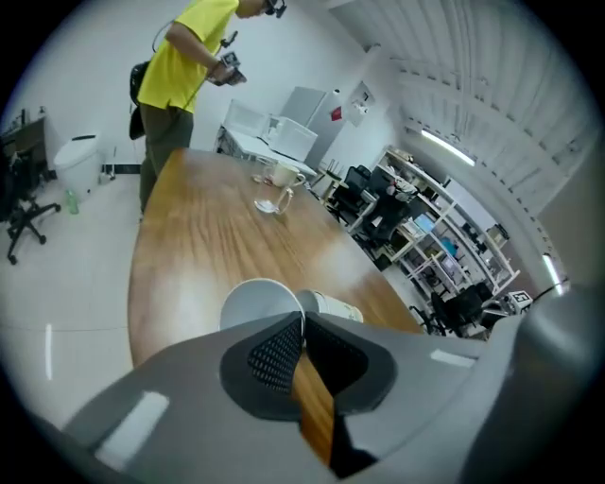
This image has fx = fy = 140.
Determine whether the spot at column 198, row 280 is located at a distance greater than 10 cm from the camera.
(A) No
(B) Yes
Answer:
B
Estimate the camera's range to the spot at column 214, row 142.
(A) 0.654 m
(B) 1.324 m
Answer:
B
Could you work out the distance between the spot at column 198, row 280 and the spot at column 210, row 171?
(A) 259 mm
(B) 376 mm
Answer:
B
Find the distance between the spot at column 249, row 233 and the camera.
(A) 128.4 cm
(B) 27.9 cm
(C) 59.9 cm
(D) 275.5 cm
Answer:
B
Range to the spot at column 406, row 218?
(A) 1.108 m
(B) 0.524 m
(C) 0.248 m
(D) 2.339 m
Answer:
D
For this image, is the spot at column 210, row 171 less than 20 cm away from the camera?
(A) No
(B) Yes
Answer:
A
